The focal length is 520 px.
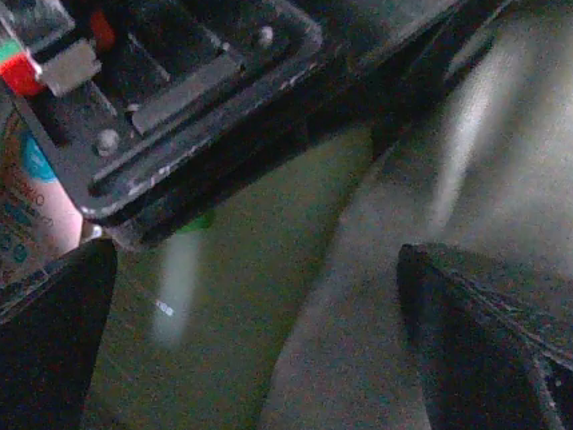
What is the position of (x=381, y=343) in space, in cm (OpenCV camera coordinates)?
(2.8, 3.8, 15.7)

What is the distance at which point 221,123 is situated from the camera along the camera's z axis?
8.3 centimetres

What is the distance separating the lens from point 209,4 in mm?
91

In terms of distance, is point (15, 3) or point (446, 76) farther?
point (446, 76)

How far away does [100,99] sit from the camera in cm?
8.6

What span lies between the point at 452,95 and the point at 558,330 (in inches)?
3.34

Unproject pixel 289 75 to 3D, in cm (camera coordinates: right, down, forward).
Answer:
(0.0, -2.3, 8.5)

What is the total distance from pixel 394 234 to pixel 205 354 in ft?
0.236

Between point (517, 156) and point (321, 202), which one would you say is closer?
point (517, 156)

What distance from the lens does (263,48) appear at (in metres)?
0.086

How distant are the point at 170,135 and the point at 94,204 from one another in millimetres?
16

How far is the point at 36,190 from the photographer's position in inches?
8.86

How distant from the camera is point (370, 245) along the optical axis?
0.537ft

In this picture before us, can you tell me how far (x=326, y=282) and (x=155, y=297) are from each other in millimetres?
58

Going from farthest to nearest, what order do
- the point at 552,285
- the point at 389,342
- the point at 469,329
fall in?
the point at 389,342 → the point at 552,285 → the point at 469,329

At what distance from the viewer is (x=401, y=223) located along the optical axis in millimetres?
161

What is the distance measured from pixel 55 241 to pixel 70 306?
11.2cm

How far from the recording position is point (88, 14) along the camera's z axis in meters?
0.084

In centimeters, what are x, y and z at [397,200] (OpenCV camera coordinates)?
(3.4, -0.4, 16.3)

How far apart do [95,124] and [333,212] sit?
0.320ft

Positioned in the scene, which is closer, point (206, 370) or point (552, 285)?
point (552, 285)

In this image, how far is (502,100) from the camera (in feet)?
0.467

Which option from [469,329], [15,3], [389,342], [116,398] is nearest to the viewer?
[15,3]
